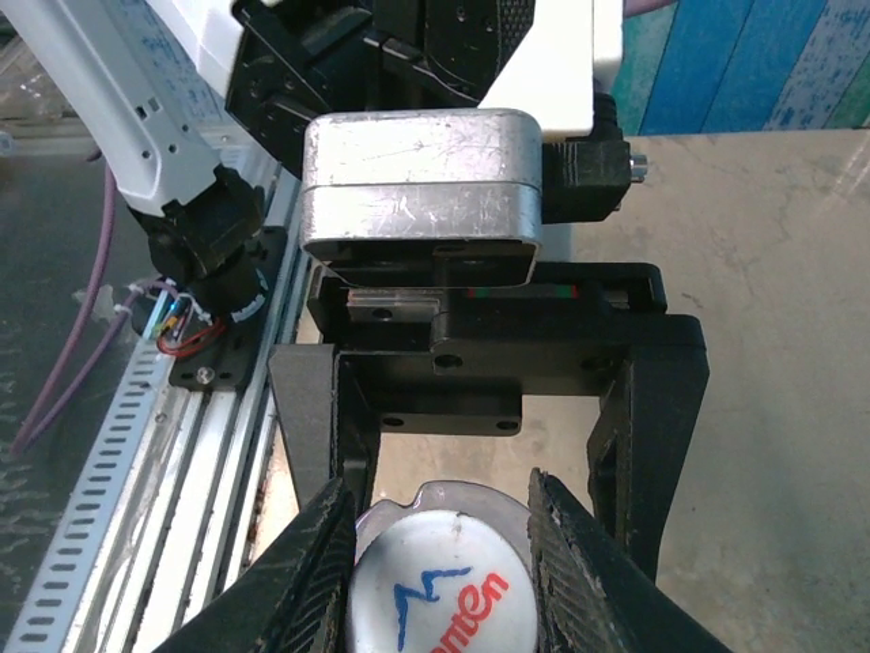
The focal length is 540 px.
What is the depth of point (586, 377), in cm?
15.0
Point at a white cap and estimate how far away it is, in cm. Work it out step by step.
Location: (439, 585)
Edges: (351, 581), (530, 581)
Apparent size = 530 - 351 = 179 px
True size ≈ 2.9 cm
Depth = focal length × true size / apparent size = 540 × 2.9 / 179 = 8.7 cm
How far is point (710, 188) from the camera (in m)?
0.59
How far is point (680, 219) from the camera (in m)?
0.56
